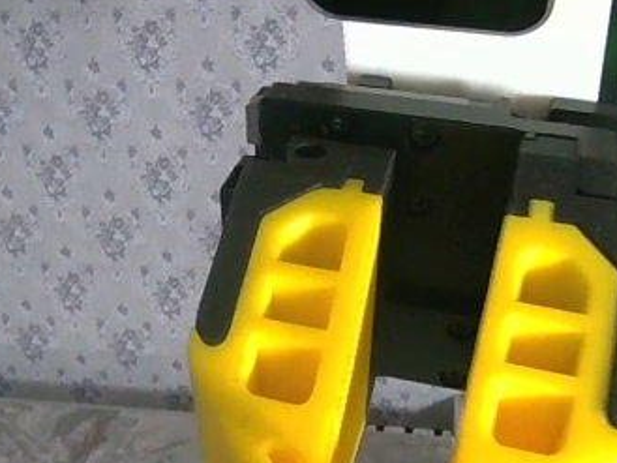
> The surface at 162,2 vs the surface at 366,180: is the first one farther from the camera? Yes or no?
Yes
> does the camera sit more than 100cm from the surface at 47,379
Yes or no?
No
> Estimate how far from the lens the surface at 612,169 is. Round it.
About 13cm
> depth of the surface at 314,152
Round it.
About 15cm
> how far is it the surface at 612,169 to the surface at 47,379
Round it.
About 84cm
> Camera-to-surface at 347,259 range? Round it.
About 12cm
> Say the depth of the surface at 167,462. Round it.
About 66cm
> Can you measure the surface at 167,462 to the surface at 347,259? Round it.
About 60cm
